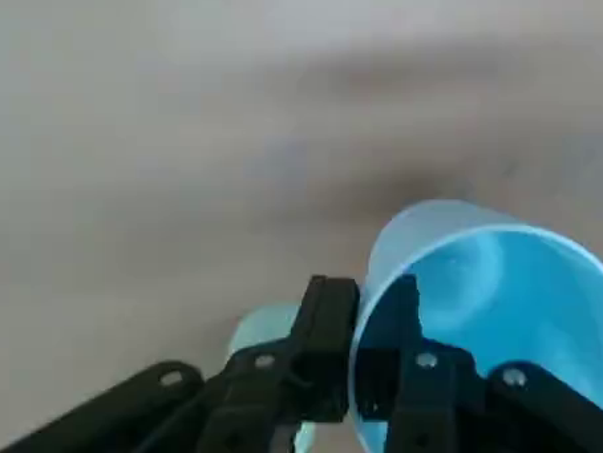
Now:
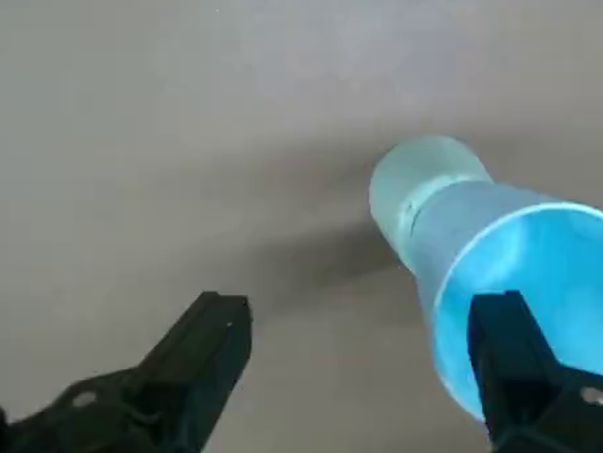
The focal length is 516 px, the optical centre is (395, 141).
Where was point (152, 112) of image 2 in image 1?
[44, 265]
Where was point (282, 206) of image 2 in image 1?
[157, 347]
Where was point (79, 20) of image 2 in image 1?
out of view
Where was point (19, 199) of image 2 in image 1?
out of view
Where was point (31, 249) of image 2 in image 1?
out of view
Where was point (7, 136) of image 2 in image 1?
out of view
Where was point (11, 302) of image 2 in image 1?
out of view
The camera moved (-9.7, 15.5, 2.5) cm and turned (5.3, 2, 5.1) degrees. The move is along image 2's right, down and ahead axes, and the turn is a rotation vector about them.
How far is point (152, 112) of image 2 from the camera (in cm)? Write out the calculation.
In image 1: (44, 265)
Lens distortion: small
Without the rotation = (44, 265) rotated by (-5.3, -2, -5.1) degrees = (21, 354)
Shift in y = 354 - 112 = 242 px
Pixels from centre = 354 - 141 = 213 px
Depth = (focal length · move down - pixels from centre · move ahead) / shift = (516 · 15.5 - 213 · 2.5) / 242 = (7998 - 532.5) / 242 = 7465.5 / 242 = 30.8 cm
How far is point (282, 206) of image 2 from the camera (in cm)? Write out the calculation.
In image 1: (157, 347)
Lens distortion: small
Without the rotation = (157, 347) rotated by (-5.3, -2, -5.1) degrees = (146, 432)
Shift in y = 432 - 206 = 226 px
Pixels from centre = 432 - 141 = 291 px
Depth = (focal length · move down - pixels from centre · move ahead) / shift = (516 · 15.5 - 291 · 2.5) / 226 = (7998 - 727.5) / 226 = 7270.5 / 226 = 32.2 cm
